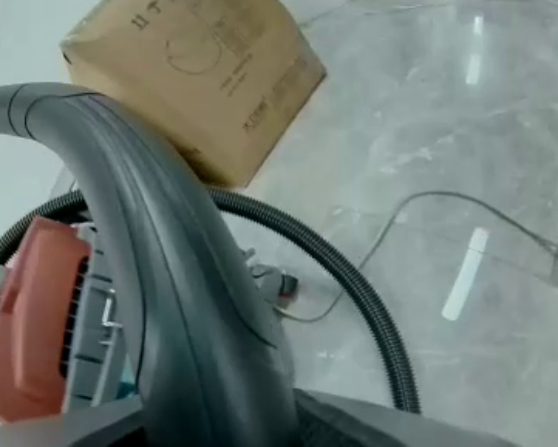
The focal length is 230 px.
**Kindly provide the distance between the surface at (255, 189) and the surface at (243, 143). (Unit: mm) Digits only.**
147

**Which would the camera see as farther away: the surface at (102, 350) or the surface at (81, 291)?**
surface at (81, 291)

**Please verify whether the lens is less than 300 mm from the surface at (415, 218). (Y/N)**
N.

